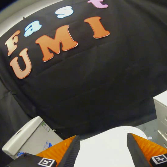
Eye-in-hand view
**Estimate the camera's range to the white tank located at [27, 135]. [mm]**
377mm

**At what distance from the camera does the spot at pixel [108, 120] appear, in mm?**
1051mm

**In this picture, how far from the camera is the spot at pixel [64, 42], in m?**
0.935m

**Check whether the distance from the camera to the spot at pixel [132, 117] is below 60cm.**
No

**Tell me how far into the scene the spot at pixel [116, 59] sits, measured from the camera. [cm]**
90.0cm

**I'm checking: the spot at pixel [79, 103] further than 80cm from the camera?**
Yes

